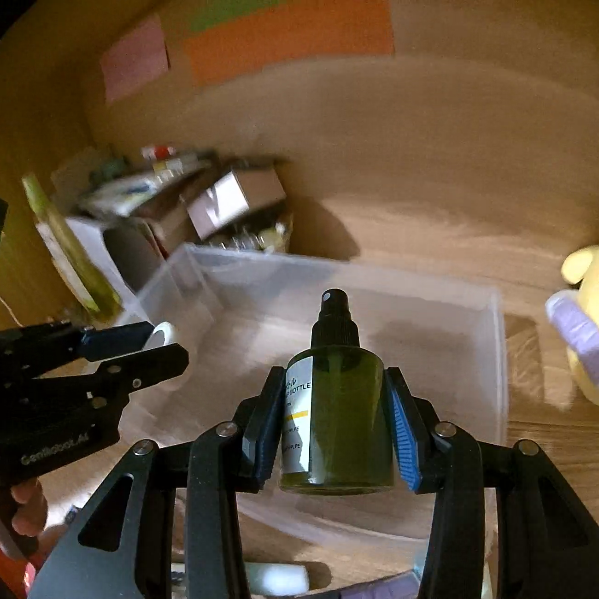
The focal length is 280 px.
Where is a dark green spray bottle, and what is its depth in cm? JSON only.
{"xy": [337, 442], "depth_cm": 8.0}
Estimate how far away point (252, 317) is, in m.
0.265
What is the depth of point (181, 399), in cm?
21.1
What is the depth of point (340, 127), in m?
0.216
